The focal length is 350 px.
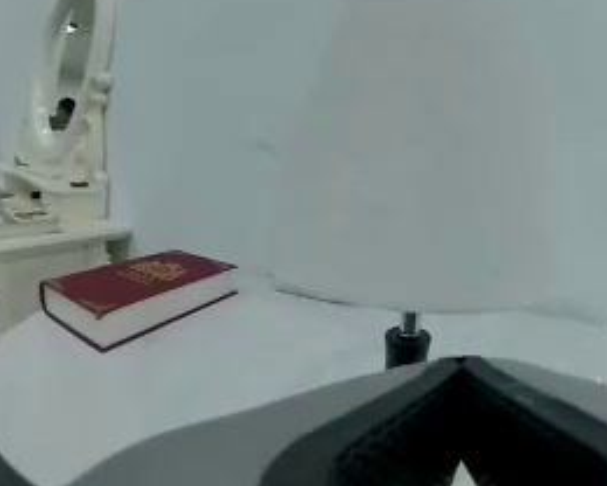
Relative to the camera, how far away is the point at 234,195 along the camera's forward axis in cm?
86.6

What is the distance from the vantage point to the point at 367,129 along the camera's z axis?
0.536 ft

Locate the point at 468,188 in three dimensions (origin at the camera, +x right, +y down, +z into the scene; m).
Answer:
(0.074, -0.025, 0.149)

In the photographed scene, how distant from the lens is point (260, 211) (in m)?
0.836

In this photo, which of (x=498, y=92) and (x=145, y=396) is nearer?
(x=498, y=92)

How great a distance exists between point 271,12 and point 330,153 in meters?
0.744

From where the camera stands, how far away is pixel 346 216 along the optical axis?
0.548 feet

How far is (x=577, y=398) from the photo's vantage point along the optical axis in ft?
0.207

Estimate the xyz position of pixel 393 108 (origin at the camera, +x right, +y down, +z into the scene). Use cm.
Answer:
(4.0, -6.4, 15.8)

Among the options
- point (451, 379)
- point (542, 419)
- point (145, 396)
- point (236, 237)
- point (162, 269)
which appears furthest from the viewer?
point (236, 237)

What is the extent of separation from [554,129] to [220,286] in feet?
2.190

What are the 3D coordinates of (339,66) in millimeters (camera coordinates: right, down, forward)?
(15, -95, 180)

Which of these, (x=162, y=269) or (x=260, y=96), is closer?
(x=162, y=269)

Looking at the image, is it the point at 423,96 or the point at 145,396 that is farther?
the point at 145,396

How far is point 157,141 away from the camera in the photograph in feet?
3.194

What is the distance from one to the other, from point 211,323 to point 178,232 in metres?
0.476

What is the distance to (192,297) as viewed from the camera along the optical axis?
1.966 ft

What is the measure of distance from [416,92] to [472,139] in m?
0.036

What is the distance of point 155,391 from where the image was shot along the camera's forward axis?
0.401 m

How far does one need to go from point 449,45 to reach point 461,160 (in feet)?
0.201

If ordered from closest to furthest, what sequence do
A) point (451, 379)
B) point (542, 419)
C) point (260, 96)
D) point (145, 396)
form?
1. point (542, 419)
2. point (451, 379)
3. point (145, 396)
4. point (260, 96)

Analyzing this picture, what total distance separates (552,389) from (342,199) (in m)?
0.121

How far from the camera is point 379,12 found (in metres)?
0.168
